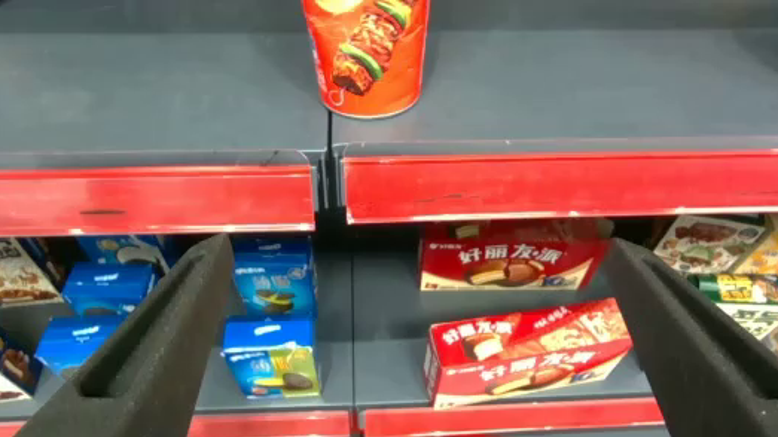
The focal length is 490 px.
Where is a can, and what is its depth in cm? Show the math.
Pixel: (368, 31)
Edge pixels: (314, 59), (423, 59)
Size in pixels = 423 − 314 = 109 px
Actual size ≈ 6.5 cm
Depth = focal length × actual size / size in pixels = 490 × 6.5 / 109 = 29.2 cm
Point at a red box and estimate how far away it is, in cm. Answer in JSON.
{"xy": [516, 354], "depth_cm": 52.5}
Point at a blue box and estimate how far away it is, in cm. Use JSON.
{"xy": [107, 289], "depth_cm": 52.6}
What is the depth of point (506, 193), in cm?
30.2
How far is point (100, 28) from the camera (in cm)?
37.3
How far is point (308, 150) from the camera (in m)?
0.30
